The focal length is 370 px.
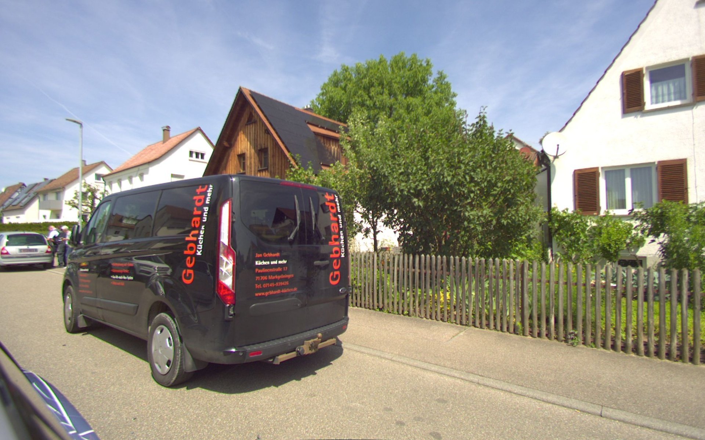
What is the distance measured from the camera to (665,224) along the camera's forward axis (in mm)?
8799

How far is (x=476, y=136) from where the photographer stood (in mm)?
6631

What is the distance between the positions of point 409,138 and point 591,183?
6.99 m

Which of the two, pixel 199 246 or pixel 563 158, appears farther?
pixel 563 158

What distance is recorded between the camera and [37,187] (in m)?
58.6

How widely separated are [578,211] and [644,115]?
3075 mm

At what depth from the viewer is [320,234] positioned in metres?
3.74

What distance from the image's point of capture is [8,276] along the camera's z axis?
12143 millimetres

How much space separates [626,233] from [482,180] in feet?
19.5

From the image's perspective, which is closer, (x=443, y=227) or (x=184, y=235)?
(x=184, y=235)

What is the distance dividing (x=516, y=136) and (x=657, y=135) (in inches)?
269

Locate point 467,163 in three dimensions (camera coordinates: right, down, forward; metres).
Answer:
(1.90, -0.85, 5.78)

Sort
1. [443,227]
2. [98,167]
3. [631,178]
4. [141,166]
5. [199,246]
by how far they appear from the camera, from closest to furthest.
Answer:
[199,246] → [443,227] → [631,178] → [141,166] → [98,167]

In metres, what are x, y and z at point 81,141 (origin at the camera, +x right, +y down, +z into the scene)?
(-12.03, -3.41, 16.59)

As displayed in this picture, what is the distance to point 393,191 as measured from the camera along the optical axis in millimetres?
7171

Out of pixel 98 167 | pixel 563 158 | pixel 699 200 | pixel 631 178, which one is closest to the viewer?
pixel 699 200

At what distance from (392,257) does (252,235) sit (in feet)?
11.4

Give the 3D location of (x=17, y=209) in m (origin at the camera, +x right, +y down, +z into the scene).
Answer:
(-48.00, -1.29, 53.40)

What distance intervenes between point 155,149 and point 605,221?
3893 centimetres

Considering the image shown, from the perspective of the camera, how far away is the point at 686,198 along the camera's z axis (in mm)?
9747

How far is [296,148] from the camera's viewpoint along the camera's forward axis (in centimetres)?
1944

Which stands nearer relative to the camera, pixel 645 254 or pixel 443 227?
pixel 443 227

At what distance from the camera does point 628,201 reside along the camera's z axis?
35.4 ft
